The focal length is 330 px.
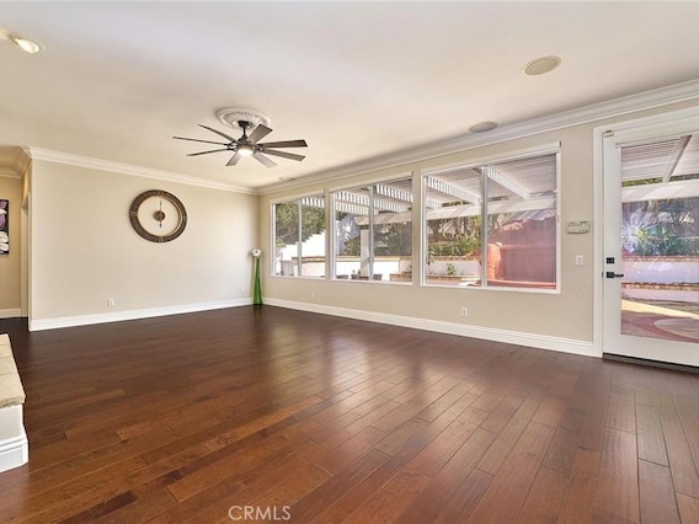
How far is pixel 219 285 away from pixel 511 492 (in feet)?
22.1

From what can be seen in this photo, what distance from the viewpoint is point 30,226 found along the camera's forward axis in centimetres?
488

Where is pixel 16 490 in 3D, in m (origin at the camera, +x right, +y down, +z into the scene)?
(-1.60, 1.10, 1.55)

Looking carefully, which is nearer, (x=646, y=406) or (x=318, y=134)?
(x=646, y=406)

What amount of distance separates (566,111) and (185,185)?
6.41 metres

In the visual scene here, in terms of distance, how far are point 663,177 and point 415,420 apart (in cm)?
352

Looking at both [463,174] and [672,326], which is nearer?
[672,326]

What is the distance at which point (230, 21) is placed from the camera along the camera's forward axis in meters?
2.27

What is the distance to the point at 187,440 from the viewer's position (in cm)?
200

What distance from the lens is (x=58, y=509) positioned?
56.1 inches

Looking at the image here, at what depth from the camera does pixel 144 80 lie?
2.98m

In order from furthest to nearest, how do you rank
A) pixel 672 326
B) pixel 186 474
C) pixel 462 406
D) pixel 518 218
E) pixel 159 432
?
1. pixel 518 218
2. pixel 672 326
3. pixel 462 406
4. pixel 159 432
5. pixel 186 474

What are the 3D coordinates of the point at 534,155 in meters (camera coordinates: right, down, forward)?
(2.29, -1.33, 4.20)

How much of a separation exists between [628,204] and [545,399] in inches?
93.7

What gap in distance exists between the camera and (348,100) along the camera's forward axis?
11.4ft

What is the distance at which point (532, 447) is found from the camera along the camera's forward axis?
2.00 meters

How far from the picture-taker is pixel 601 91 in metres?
3.38

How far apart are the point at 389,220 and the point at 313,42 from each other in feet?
11.5

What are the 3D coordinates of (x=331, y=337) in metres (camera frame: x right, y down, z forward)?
(-0.26, 1.05, 4.62)

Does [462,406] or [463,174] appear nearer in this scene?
[462,406]

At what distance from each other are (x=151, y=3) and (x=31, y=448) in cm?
282

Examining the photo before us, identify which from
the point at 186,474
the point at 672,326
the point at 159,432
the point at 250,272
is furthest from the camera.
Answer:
the point at 250,272

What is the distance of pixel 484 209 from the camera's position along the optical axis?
4.62m
